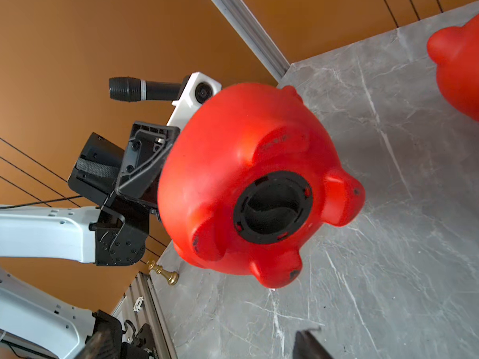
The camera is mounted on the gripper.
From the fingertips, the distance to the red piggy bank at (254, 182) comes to 0.07 m.
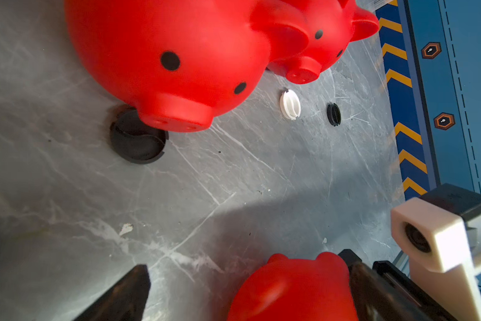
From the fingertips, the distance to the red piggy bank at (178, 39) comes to 0.10 m.
